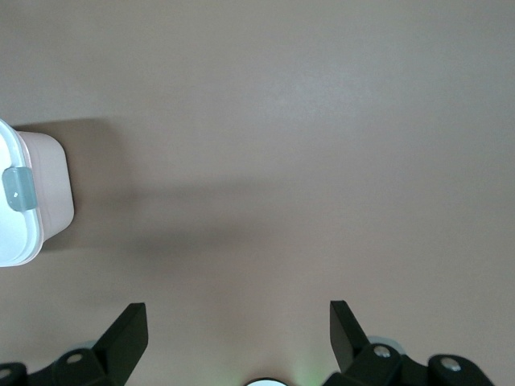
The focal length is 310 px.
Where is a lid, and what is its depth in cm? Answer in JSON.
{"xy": [20, 225], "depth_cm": 47.4}
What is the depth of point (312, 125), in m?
0.583
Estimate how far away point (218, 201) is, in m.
0.616
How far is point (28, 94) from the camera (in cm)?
58.8
